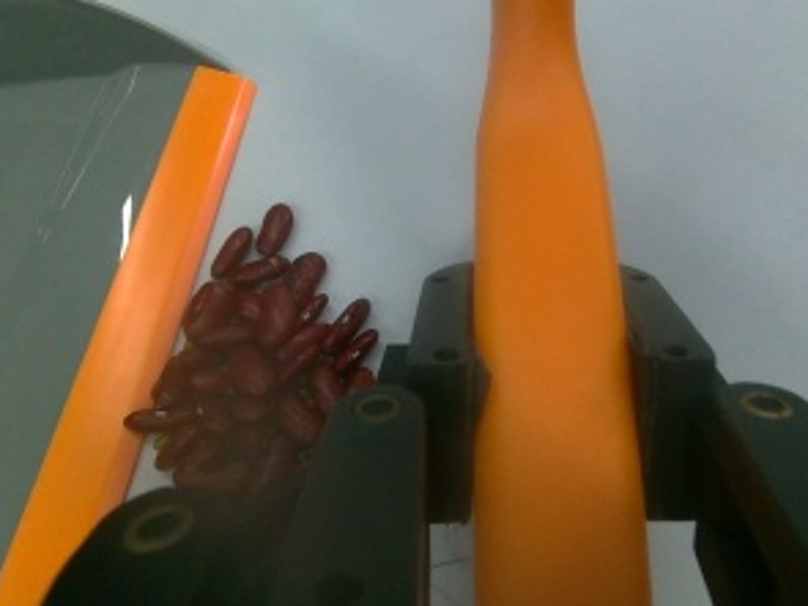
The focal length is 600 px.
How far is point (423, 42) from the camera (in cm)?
19.0
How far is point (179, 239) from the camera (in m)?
0.156
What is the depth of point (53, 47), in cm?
18.1
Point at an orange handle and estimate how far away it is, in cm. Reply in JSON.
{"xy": [560, 538], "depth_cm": 7.2}
